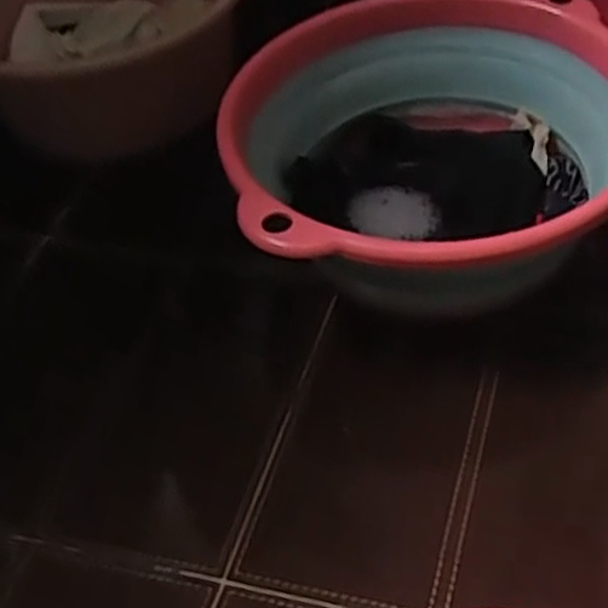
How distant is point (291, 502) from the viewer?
786mm

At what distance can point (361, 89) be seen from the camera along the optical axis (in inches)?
33.13

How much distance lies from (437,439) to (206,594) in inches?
10.45

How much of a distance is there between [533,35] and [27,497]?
2.477 ft

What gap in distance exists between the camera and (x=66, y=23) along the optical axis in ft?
3.51

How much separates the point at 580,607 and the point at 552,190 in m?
0.37

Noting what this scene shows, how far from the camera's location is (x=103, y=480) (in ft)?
3.38

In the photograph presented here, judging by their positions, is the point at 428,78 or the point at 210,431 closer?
the point at 428,78

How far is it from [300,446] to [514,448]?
0.634 ft

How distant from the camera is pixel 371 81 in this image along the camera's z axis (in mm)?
852

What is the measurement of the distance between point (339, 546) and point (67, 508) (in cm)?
39.6

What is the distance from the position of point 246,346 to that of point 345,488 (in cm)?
23.7

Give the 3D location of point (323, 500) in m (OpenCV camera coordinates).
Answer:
(0.019, 0.184, 0.786)

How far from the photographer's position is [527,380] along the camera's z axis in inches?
28.43

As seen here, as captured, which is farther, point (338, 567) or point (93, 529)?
point (93, 529)

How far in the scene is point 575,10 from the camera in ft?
2.57

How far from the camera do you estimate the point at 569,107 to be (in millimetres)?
797

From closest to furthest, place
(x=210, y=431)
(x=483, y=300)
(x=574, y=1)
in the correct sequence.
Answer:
(x=483, y=300)
(x=574, y=1)
(x=210, y=431)

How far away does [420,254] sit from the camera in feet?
1.95

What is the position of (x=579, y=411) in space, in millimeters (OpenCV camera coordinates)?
(240, 93, 719)

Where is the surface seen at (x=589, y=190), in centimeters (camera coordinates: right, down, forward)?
(26.0, -10.3, 76.2)

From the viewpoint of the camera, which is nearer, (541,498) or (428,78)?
(541,498)

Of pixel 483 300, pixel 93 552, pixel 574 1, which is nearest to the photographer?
pixel 93 552
